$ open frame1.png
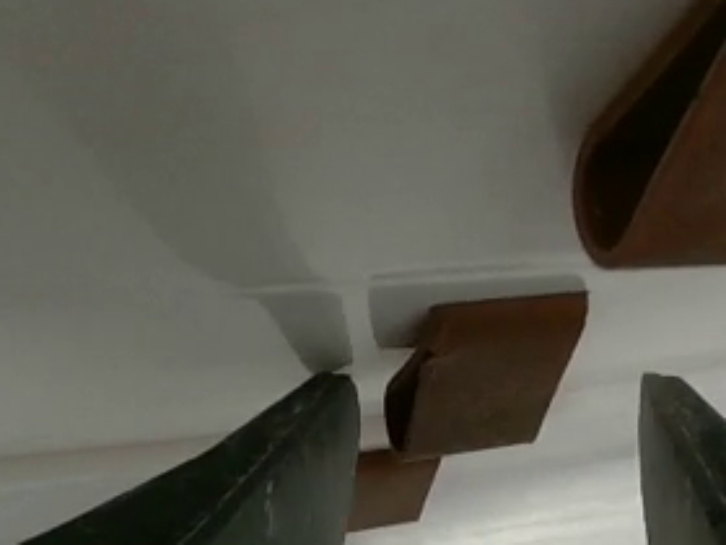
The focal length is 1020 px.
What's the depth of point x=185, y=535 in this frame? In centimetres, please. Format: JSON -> {"estimate_cm": 8.9}
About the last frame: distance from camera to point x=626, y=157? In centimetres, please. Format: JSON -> {"estimate_cm": 7.6}
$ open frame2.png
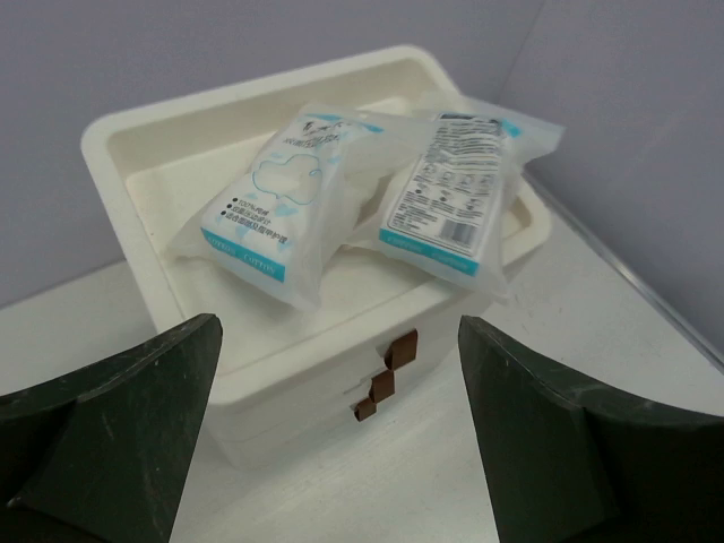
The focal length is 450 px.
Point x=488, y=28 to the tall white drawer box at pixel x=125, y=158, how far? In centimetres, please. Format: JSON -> {"estimate_cm": 53.4}
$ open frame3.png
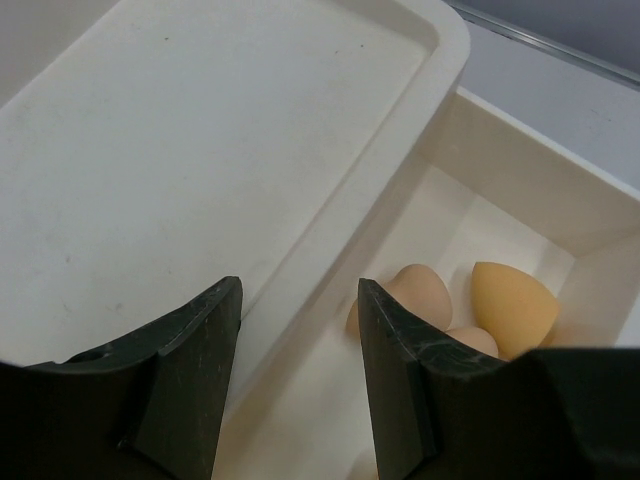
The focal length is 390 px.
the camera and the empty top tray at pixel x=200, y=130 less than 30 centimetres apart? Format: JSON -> {"estimate": true}
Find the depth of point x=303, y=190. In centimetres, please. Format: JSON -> {"estimate_cm": 17.4}
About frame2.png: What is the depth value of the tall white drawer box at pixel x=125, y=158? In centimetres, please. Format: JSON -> {"estimate_cm": 28.1}
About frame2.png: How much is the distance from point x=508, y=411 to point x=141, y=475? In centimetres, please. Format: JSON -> {"estimate_cm": 8.4}
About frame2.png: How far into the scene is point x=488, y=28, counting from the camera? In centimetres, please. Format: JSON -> {"estimate_cm": 60.5}
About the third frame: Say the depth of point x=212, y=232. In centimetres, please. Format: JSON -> {"estimate_cm": 16.9}
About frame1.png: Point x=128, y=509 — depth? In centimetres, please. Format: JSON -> {"estimate_cm": 9.6}
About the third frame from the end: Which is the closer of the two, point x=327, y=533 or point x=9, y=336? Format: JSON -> {"estimate": "point x=9, y=336"}
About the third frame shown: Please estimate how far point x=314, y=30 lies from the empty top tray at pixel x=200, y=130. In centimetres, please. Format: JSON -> {"estimate_cm": 8.1}
